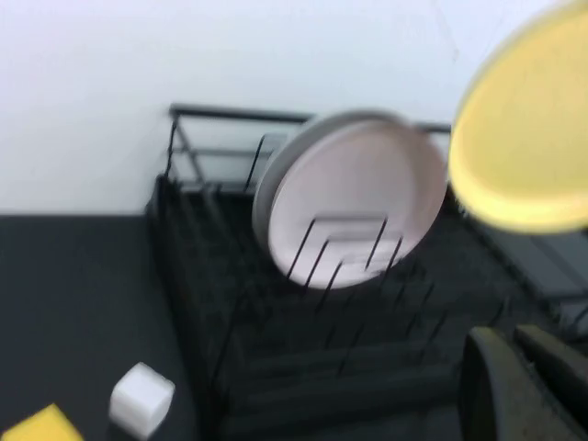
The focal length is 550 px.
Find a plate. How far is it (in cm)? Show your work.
Pixel: (368, 184)
Opposite edges: (293, 280), (414, 130)
Size in pixels = sqrt((414 - 293)**2 + (280 - 130)**2) = 193 px
Actual size ~ 18.3 cm
Depth = focal length * actual size / size in pixels = 550 * 18.3 / 193 = 52.2 cm
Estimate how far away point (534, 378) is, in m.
0.089
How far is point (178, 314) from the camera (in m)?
0.506
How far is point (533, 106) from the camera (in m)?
0.374
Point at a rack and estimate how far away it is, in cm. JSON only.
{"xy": [287, 357], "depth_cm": 49.4}
